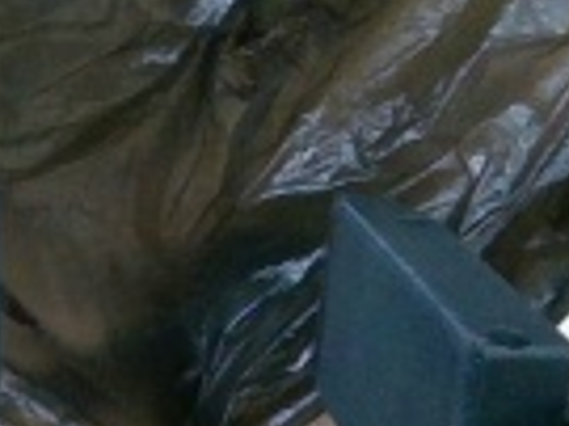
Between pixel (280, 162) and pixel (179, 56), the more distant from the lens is pixel (280, 162).
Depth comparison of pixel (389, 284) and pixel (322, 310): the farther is pixel (322, 310).
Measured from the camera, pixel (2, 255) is 3.5 inches away.
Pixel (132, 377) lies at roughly 4.9 inches from the camera.
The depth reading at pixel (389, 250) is 3.6 inches.
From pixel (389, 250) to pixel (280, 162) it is 1.1 inches.
